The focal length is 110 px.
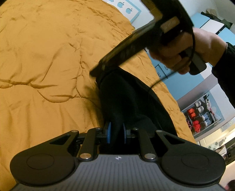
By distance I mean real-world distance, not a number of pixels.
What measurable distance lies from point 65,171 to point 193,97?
1793 mm

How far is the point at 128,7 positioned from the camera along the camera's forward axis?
120.3 cm

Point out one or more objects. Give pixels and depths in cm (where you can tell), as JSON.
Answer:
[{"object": "mustard-yellow bedspread", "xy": [44, 58], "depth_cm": 16.0}, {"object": "black pants", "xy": [129, 99]}]

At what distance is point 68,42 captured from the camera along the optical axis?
0.803ft

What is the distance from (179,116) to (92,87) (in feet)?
1.449

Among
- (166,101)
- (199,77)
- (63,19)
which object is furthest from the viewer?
(199,77)

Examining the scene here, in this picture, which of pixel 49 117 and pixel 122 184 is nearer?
pixel 122 184

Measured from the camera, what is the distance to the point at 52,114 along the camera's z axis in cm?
12.7

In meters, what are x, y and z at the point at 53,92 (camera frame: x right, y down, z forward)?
(-0.096, -0.007, 0.146)

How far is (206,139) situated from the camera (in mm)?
2081

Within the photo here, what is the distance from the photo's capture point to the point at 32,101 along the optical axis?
114mm

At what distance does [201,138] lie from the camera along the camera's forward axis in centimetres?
129.4

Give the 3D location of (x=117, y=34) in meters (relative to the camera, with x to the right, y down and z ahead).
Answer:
(0.002, -0.415, 0.641)

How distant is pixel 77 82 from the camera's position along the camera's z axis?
0.193 m

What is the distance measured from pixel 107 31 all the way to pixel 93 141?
0.657 metres

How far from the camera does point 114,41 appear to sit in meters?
0.493

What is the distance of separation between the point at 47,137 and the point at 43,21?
344 millimetres

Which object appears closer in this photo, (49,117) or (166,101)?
(49,117)
